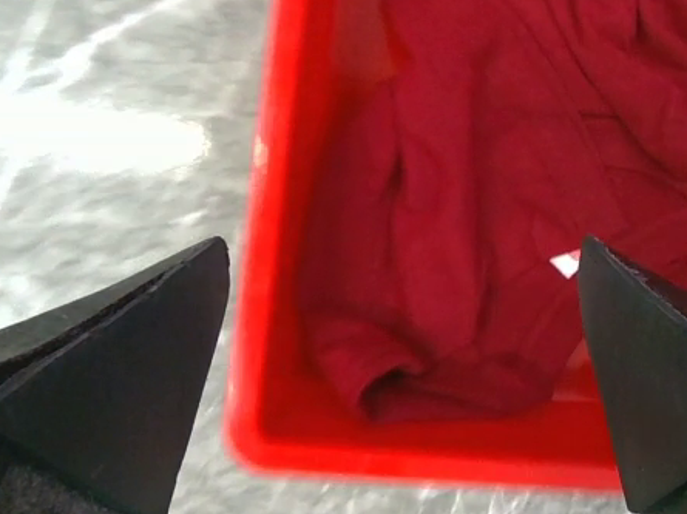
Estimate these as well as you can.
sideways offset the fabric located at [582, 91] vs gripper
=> The side offset from the fingertips to the fabric located at [582, 91] works out to 89 mm right.
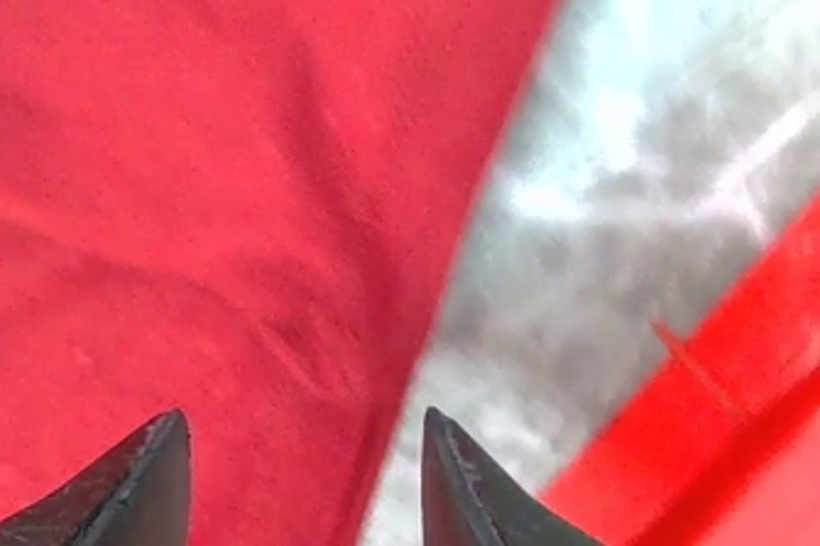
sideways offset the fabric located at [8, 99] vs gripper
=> The side offset from the fingertips to the fabric located at [8, 99] works out to 64 mm left.
